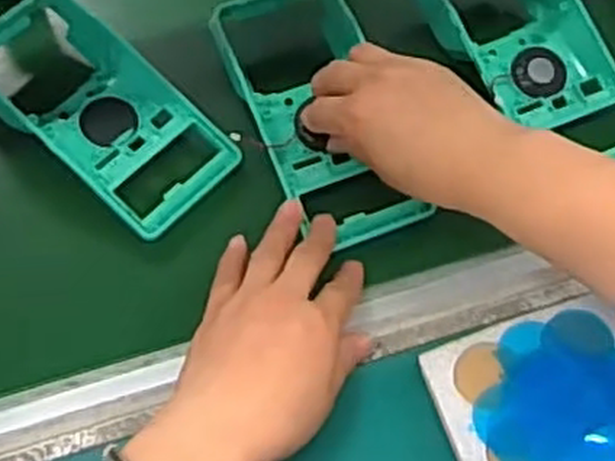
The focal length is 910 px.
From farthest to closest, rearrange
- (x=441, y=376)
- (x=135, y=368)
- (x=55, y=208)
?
(x=55, y=208), (x=135, y=368), (x=441, y=376)

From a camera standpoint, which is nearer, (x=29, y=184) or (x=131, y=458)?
(x=131, y=458)

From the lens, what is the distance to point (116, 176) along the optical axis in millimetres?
539

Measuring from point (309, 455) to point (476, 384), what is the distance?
0.290 feet

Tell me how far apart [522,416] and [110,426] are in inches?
8.20

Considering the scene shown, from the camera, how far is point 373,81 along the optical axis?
1.515 feet

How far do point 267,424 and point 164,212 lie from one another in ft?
0.579

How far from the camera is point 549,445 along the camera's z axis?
1.398 feet

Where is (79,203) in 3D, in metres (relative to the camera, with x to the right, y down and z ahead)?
(-0.141, -0.017, 0.564)

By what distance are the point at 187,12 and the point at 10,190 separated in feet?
0.616

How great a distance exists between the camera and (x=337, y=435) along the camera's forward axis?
1.491 ft

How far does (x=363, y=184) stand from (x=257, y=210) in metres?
0.066

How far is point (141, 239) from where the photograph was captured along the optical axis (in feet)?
1.745

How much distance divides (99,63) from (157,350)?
20.6 cm

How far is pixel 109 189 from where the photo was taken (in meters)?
0.534

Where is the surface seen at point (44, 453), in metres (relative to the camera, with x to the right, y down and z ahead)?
(-0.133, 0.113, 0.470)

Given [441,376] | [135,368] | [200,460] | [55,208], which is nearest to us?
[200,460]

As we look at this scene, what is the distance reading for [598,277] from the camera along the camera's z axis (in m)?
0.407

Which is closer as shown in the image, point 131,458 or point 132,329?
point 131,458

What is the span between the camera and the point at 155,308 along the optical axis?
524 millimetres

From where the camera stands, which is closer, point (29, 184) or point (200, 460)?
point (200, 460)

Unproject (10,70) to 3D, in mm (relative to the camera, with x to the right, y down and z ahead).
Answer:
(-214, -116, 658)

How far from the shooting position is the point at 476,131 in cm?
44.6
